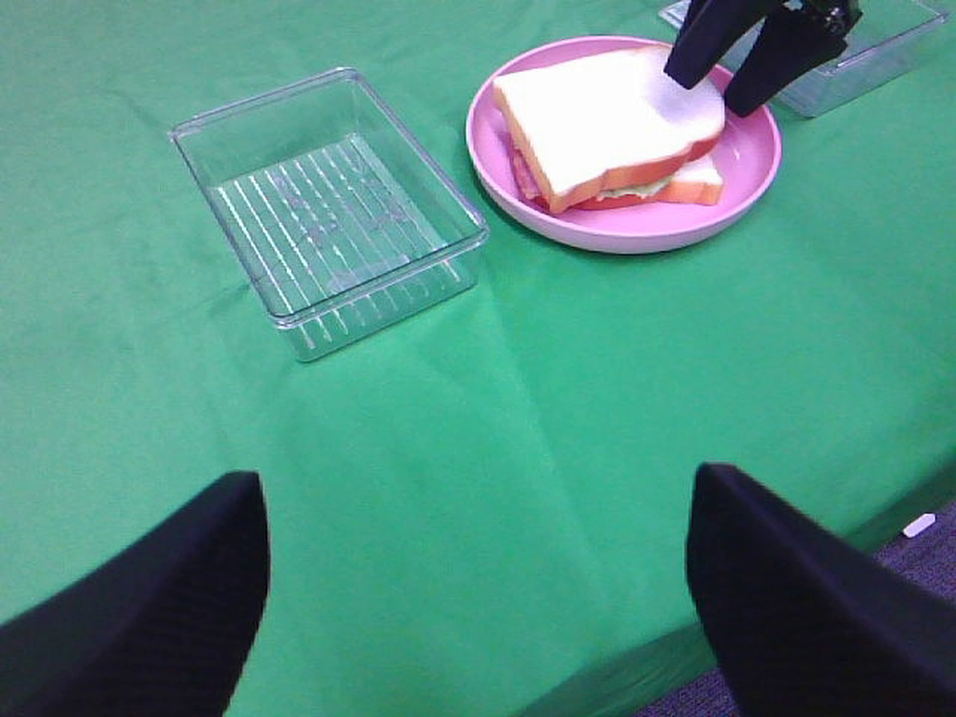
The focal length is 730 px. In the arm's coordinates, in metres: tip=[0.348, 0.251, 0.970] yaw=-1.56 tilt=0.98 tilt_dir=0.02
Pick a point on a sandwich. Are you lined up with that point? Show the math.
Sandwich: at (598, 112)
Spot straight below the gripper: below the picture
Error right in the picture ~ 0.082 m
Error up in the picture ~ 0.351 m
Picture right, in the arm's axes = (cos(yaw), sin(yaw)) = (cos(-1.56), sin(-1.56)) = (0.011, -1.000)
Picture up, in the arm's axes = (-sin(yaw), cos(yaw)) = (1.000, 0.011)
Move = error right * picture right + error up * picture up = 0.082 * (0.011, -1.000) + 0.351 * (1.000, 0.011) = (0.352, -0.078) m
New position = tip + move = (0.348, 0.251) + (0.352, -0.078) = (0.700, 0.173) m
Distance to move = sqrt(0.352**2 + (-0.078)**2) = 0.361 m
Lined up (within 0.02 m)? 0.361 >= 0.02, so no
